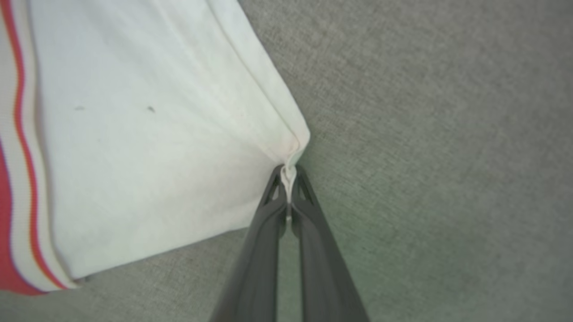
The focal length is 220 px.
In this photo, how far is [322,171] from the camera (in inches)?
3.67

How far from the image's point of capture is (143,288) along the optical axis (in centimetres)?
9.9

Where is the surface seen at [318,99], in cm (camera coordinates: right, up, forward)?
(1.4, 2.4, 8.8)

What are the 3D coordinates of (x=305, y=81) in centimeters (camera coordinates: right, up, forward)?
(0.8, 3.0, 8.6)

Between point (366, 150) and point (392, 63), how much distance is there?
1.45 inches

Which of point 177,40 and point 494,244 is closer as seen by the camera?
point 177,40

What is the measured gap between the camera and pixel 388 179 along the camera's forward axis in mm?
97

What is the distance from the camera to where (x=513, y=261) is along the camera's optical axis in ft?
0.37

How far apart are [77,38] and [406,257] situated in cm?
17.3

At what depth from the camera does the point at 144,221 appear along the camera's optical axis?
0.313ft

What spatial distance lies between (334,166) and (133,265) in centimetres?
10.2

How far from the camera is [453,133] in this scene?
0.313 feet

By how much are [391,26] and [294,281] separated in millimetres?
119

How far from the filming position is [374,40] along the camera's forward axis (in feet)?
0.28

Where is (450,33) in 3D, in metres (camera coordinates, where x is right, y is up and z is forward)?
(0.069, 0.052, 0.088)

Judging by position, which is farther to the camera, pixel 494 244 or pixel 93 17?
pixel 494 244

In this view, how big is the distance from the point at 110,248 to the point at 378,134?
13.0 cm

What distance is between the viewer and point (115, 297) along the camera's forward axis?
0.10m

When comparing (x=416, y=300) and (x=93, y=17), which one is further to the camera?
(x=416, y=300)

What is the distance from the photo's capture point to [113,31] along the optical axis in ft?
0.27

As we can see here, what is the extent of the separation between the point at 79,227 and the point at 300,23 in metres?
0.13
